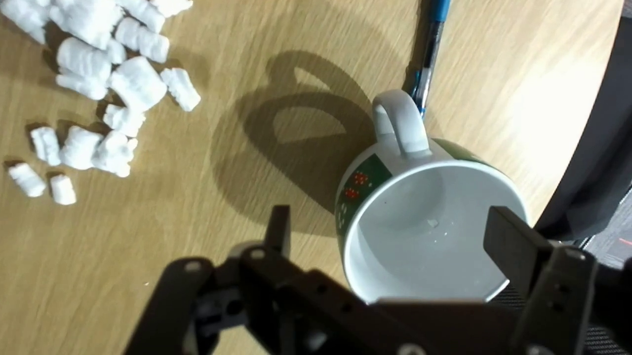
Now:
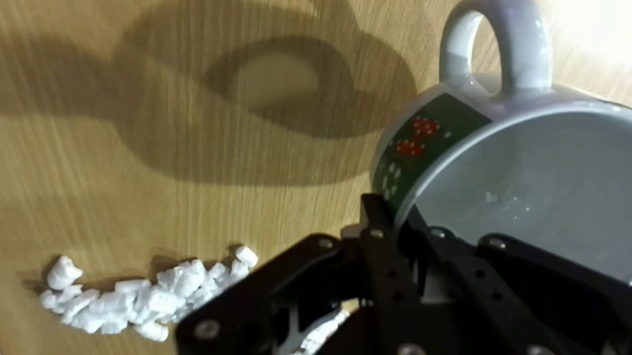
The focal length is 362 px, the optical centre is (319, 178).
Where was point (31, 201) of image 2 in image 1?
out of view
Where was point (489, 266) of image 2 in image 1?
on the gripper
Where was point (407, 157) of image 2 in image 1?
moved
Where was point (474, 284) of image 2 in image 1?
on the gripper
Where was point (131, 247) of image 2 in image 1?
out of view
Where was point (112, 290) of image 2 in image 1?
out of view
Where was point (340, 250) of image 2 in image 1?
on the gripper
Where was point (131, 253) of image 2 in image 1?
out of view
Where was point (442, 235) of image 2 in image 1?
on the gripper
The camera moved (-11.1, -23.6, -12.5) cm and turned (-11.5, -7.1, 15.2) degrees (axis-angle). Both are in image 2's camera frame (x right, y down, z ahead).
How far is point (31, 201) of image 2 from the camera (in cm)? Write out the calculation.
Same point in image 1: out of view, so can't triangulate
Estimated depth ≈ 24.9 cm
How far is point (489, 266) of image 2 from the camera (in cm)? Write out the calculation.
Same point in image 1: it moves with the camera, so can't triangulate
Estimated depth ≈ 10.0 cm
